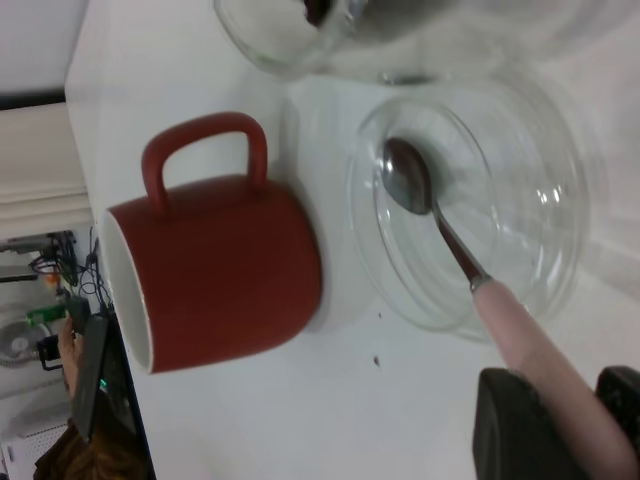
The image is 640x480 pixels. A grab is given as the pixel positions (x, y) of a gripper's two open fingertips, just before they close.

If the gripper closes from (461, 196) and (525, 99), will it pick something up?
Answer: No

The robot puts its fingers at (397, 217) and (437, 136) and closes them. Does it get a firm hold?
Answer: Yes

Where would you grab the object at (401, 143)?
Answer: [[390, 221], [434, 115]]

